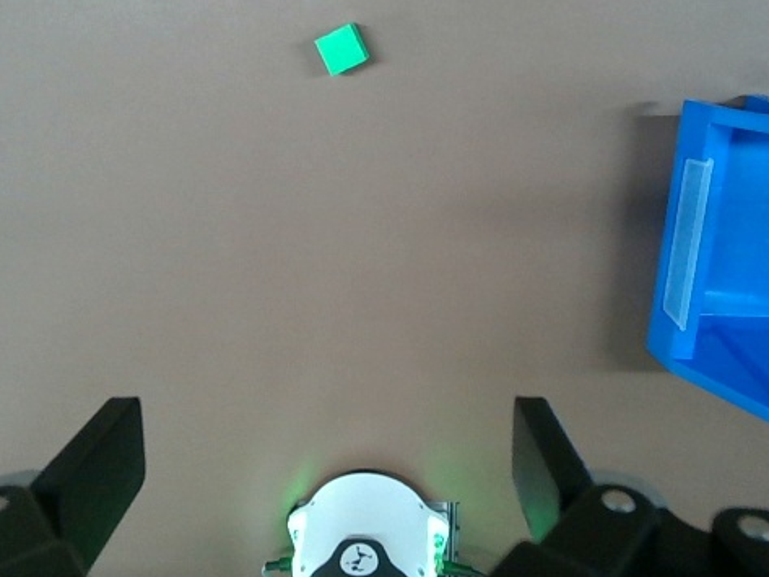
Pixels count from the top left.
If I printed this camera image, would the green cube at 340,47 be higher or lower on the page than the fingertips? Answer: higher
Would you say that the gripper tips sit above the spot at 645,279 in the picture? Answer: no
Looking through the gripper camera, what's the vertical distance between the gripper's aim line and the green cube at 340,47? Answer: 161 mm up
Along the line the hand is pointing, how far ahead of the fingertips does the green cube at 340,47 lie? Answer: ~406 mm
